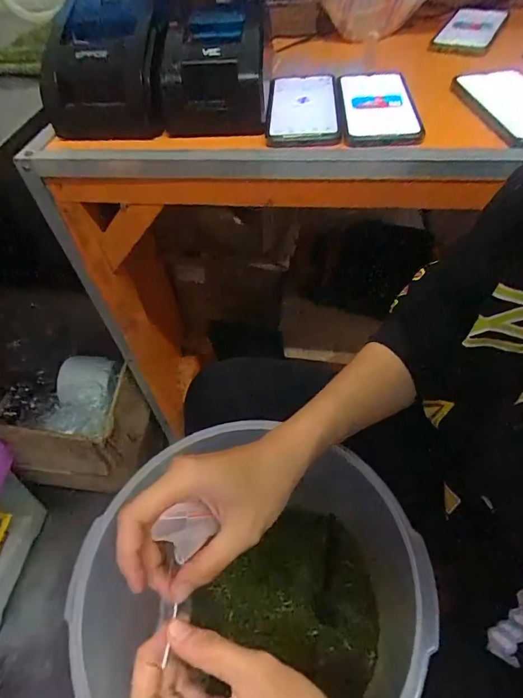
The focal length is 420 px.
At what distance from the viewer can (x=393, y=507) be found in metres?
0.344

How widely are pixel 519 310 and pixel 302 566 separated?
0.351 meters

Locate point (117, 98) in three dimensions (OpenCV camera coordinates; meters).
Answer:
(-0.163, -0.284, 0.480)

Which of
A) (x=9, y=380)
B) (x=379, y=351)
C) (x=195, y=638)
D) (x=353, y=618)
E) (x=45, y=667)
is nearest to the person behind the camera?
(x=195, y=638)

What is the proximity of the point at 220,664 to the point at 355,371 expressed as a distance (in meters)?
0.229

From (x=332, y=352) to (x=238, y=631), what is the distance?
0.536m

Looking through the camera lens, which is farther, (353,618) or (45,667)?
(45,667)

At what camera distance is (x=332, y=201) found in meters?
0.455

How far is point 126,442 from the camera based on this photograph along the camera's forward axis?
88.6 cm

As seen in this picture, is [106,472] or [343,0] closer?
[343,0]

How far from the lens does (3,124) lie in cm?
79.3

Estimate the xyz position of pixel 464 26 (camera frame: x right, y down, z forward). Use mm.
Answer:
(300, -477, 625)

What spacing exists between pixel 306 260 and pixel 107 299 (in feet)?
1.206

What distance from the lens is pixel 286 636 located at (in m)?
0.442

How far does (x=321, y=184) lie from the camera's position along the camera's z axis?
1.436ft

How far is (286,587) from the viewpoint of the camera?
18.17 inches

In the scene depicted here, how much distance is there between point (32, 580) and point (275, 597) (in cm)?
69.0

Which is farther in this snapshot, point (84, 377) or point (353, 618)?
point (84, 377)

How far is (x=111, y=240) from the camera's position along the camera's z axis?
557 mm

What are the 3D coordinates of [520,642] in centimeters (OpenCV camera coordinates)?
(18.9, 21.4, 30.9)

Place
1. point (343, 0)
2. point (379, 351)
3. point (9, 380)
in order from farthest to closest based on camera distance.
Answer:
point (9, 380) → point (343, 0) → point (379, 351)

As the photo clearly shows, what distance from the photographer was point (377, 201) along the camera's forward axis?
447mm

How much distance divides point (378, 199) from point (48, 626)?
1012 mm
